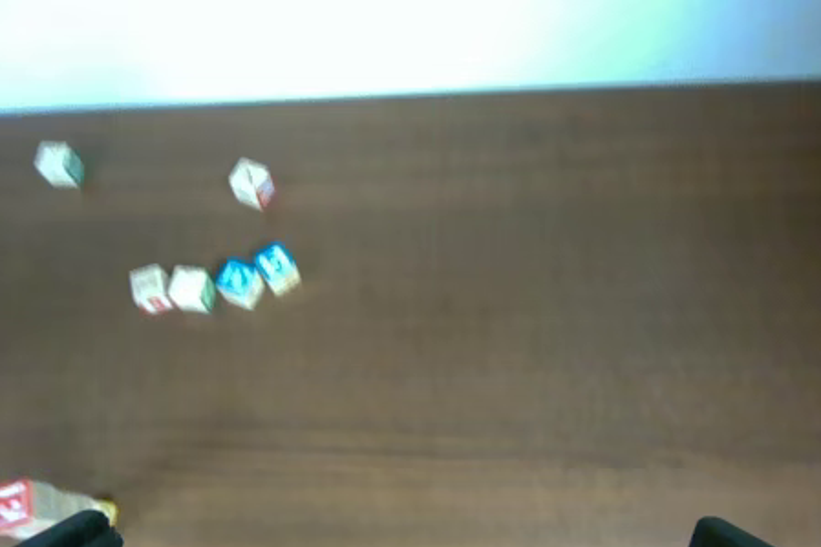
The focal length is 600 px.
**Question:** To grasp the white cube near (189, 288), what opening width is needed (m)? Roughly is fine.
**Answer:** Something like 0.04 m.

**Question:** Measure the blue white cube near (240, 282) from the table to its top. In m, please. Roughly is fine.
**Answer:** It's 0.03 m tall.

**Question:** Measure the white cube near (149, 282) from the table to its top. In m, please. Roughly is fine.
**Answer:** It stands 0.03 m high.

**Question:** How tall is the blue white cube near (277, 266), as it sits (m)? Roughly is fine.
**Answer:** It stands 0.03 m high.

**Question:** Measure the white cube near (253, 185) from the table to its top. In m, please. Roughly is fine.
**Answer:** Its top is 0.03 m up.

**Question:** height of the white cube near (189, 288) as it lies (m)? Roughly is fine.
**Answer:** I'd say 0.03 m.

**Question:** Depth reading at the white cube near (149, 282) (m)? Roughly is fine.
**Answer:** I'd say 0.57 m.

